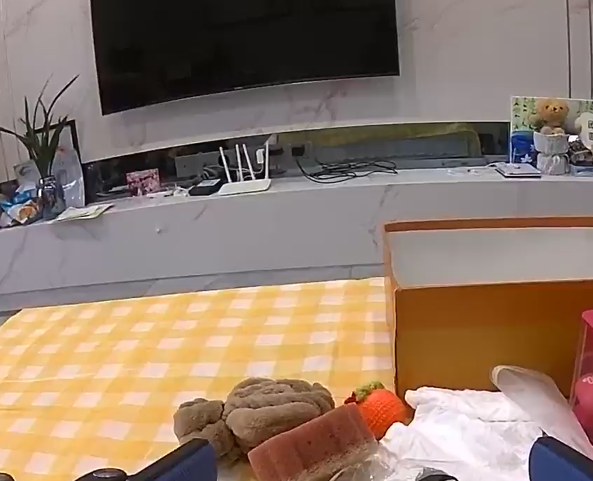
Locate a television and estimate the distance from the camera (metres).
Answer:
(245,3), 1.854 metres

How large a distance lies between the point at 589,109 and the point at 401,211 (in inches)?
35.73

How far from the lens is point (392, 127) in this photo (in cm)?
204.0

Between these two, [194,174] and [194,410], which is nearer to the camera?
[194,410]

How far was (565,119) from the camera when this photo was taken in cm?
182.1

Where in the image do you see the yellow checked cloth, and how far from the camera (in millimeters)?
(104,357), 615 millimeters

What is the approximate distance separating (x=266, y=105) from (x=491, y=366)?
5.911ft

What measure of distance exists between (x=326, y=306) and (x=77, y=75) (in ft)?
6.457

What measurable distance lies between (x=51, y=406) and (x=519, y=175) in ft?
5.664

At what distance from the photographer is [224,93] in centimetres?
206.4

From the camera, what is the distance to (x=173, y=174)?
7.276 feet

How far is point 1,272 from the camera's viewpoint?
2.197m

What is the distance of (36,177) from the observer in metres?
2.236

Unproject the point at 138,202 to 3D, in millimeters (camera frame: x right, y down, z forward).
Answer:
(-650, -170, 2085)

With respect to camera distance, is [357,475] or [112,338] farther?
[112,338]

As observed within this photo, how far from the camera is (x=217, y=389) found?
514 millimetres

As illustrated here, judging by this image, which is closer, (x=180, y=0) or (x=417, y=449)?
(x=417, y=449)

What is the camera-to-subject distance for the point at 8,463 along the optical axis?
0.428m

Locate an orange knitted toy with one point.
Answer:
(381, 404)

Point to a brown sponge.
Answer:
[311, 457]

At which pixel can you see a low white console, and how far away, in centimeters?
[299, 217], 191.3 centimeters

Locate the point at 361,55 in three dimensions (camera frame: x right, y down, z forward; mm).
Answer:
(223, -697, 1856)

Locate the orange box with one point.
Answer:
(538, 308)
